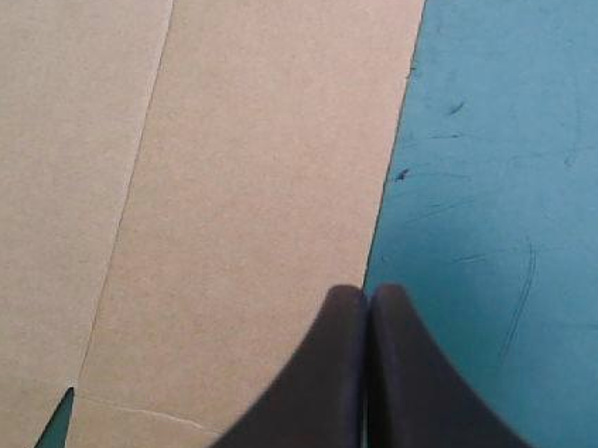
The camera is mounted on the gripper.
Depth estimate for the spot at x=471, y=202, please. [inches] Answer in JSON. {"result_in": 10}
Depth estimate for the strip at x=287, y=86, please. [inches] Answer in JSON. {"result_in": 11}
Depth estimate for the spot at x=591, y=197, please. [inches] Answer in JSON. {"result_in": 10}
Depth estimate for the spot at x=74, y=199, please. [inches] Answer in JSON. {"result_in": 11}
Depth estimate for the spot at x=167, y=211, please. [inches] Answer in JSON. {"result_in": 11}
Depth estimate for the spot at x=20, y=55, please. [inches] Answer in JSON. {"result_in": 11}
